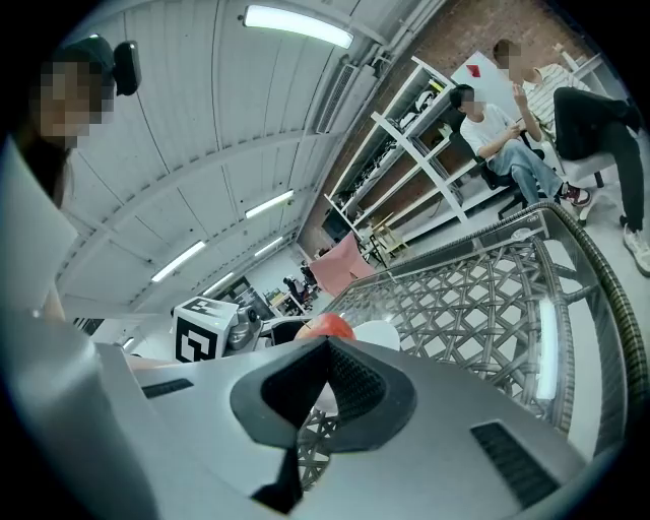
**Is the surface at (217, 157) farther from the camera than the surface at (362, 393)?**
yep

**Tell me how far into the scene the surface at (447, 252) sits, measured from the camera.**
0.27 m

**In the actual world, the surface at (362, 393) is how far from the surface at (217, 157)?**
2.61 m

